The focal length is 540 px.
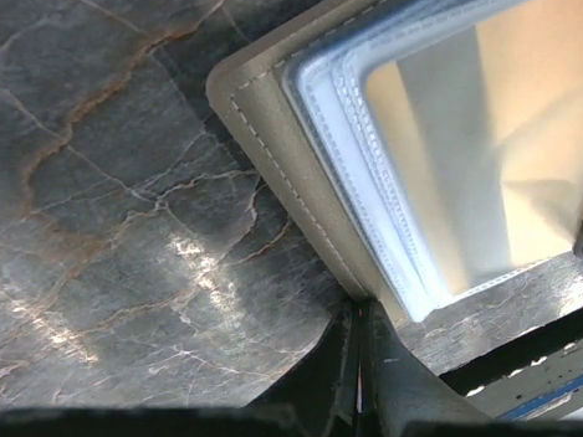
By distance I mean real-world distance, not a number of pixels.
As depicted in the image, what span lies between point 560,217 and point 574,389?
0.20m

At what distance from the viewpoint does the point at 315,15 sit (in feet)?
0.27

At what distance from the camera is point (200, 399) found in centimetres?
15.7

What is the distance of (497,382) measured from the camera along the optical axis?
0.24 m

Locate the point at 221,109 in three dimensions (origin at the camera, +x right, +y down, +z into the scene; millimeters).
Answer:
(-11, -17, 89)

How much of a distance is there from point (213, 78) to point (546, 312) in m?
0.17

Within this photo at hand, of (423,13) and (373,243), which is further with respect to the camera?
(373,243)

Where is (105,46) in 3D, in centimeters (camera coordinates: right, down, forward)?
(-2.5, -2.4, 7.9)

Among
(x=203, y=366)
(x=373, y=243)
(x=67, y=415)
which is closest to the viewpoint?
(x=67, y=415)

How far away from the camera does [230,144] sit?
9.7 cm

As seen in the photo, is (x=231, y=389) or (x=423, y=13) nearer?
(x=423, y=13)

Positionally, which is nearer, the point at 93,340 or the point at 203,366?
the point at 93,340

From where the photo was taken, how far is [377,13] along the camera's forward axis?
80 mm

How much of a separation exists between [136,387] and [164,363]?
12mm

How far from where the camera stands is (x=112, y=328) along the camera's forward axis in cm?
12.2

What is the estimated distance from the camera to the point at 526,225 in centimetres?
12.6

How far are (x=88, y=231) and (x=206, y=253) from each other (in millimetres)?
23

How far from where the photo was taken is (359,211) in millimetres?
108

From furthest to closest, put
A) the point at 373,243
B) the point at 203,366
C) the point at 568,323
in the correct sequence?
the point at 568,323 → the point at 203,366 → the point at 373,243

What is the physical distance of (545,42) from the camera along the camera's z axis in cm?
8.6

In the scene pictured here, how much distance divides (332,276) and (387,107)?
56mm

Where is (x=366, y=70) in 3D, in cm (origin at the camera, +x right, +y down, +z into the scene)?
(1.2, -2.3, 8.3)
